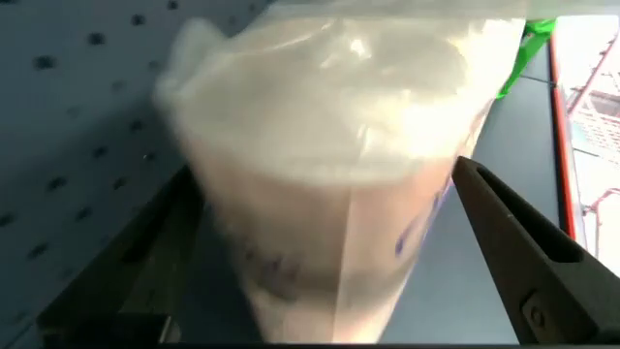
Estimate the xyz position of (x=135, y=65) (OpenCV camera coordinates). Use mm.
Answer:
(-94, -64, 170)

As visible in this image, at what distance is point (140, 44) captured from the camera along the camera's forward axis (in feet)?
0.55

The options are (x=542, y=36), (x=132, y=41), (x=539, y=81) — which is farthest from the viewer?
(x=539, y=81)

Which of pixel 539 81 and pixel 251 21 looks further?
pixel 539 81

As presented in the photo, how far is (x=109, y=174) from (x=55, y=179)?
28mm

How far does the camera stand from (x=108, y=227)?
0.19 meters

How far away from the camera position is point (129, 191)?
0.20 metres

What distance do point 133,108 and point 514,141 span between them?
1.180 feet

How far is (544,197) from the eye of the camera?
286 mm

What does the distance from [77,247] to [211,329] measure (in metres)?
0.10

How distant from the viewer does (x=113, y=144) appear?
0.18 metres

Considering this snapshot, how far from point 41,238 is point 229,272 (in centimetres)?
11.8

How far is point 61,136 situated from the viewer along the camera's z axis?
15.0 centimetres

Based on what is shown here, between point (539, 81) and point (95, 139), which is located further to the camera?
point (539, 81)

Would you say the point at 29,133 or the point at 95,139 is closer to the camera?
the point at 29,133

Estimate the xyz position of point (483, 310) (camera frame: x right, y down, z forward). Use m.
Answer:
(0.122, 0.089, 0.221)

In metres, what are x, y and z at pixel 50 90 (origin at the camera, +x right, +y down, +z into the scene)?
(-0.114, -0.041, 0.139)

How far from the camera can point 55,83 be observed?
140 millimetres

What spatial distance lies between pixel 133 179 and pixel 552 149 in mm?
390

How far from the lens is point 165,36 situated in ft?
0.59

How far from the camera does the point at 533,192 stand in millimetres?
290

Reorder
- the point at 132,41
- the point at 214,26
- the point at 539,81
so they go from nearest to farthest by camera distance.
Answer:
the point at 132,41
the point at 214,26
the point at 539,81
